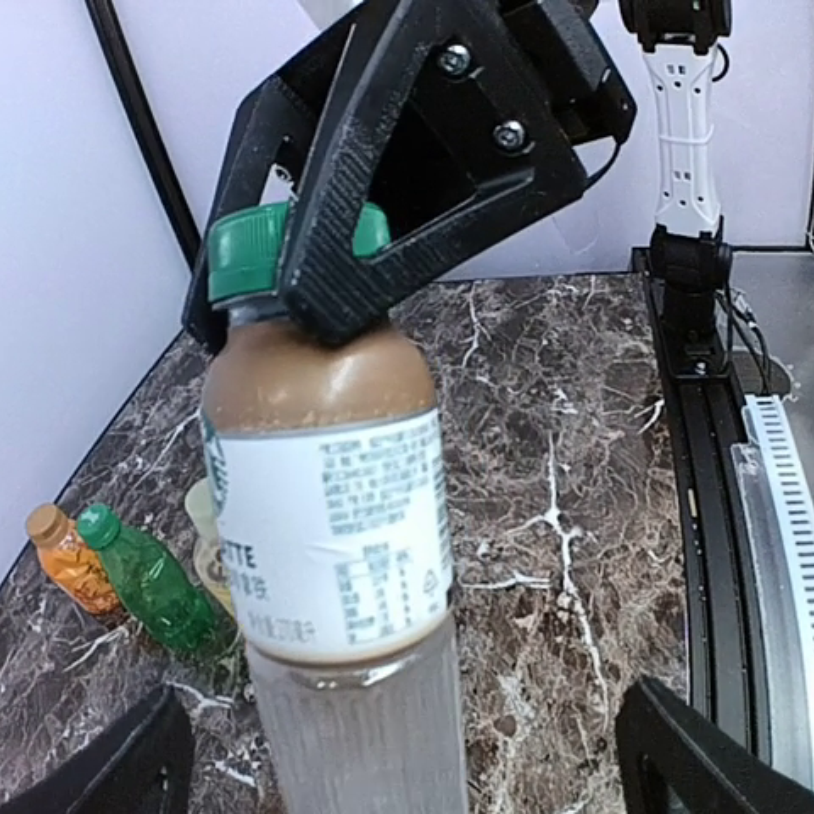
**Which way, right or left, should you tell someone standing in front of the camera and facing it to turn so the green bottle at (156, 592) is straight ahead?
A) right
B) left**
A

**Taking x to grow rightward, would the offset dx = x_centre - x_object for the green cap at (246, 238) be positive or negative?
A) negative
B) positive**
B

